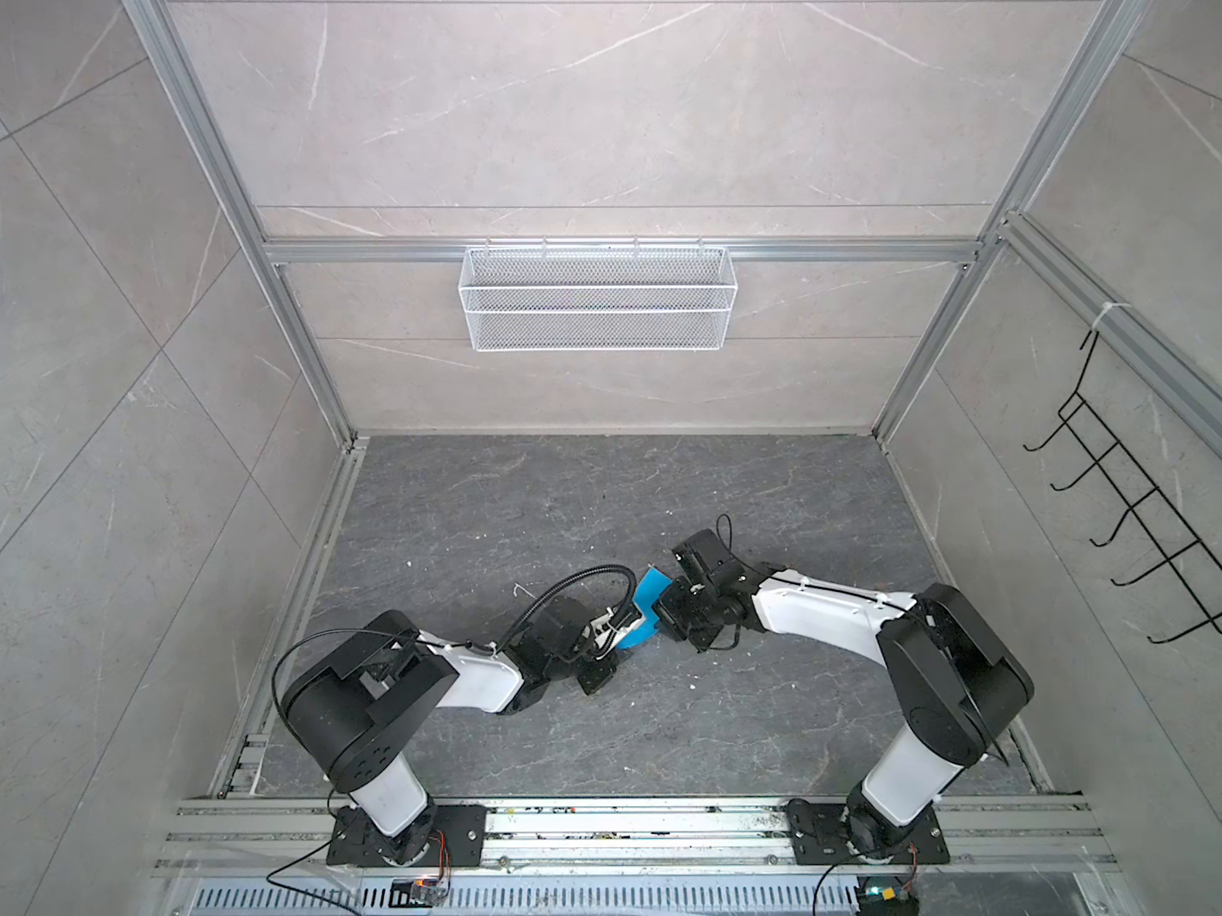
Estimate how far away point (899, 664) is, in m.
0.482
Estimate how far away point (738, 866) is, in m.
0.736
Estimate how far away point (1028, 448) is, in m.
0.835
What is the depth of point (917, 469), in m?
1.184
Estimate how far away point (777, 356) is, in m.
1.122
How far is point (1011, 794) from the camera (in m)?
0.788
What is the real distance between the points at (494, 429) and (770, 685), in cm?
76.3
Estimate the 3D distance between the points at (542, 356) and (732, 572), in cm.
60.9
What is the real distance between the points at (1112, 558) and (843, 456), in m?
0.519
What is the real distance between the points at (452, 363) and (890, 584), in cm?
92.2
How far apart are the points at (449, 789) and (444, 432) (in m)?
0.722
